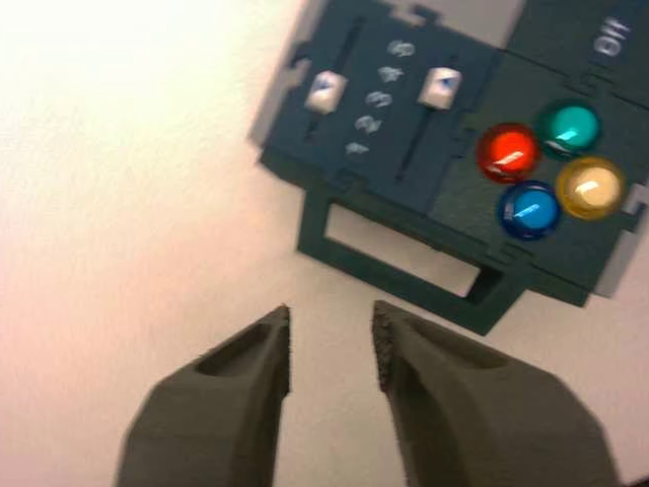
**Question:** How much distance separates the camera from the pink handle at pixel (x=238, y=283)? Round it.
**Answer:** Pink handle not found

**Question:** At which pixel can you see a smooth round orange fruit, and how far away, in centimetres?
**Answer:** No smooth round orange fruit in view

